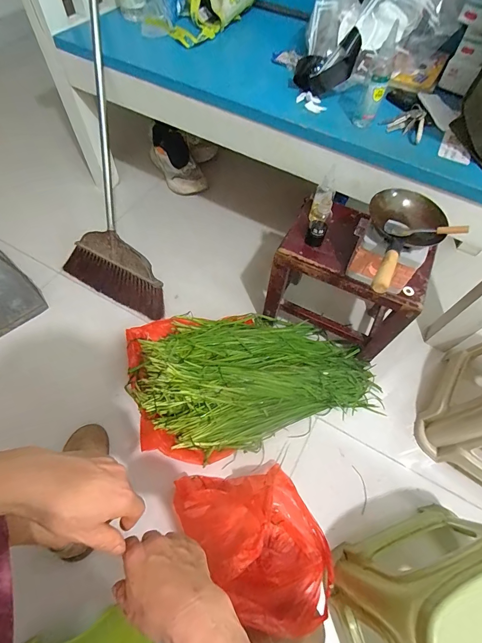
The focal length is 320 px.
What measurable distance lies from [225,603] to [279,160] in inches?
27.26

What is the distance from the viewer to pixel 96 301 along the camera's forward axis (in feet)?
2.880

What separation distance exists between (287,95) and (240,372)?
0.567 metres

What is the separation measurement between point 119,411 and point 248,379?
0.321 meters

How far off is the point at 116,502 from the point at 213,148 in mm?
1128

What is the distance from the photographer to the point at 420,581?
0.450m

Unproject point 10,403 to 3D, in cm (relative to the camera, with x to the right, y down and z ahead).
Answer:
(-52.5, 18.6, 73.8)

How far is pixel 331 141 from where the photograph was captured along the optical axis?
0.607 m

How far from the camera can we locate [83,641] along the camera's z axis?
46.7cm

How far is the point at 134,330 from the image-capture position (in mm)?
780

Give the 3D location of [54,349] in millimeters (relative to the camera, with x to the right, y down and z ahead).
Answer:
(-472, 71, 819)

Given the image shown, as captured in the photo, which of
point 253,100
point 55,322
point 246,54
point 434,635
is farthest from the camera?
point 55,322

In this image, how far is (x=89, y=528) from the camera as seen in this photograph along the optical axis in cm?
28.9

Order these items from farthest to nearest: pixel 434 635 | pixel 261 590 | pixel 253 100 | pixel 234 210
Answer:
pixel 234 210
pixel 253 100
pixel 261 590
pixel 434 635

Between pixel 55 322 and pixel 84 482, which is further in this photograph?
pixel 55 322

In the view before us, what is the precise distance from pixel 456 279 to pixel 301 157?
2.543ft

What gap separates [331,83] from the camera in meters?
0.614

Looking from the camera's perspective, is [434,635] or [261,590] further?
[261,590]

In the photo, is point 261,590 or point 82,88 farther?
point 82,88

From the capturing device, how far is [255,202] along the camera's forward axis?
1.024m

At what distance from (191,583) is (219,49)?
98.6cm

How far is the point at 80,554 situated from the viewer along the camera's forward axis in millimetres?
581

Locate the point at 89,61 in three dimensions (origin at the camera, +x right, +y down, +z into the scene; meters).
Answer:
(-0.335, -0.574, 0.716)
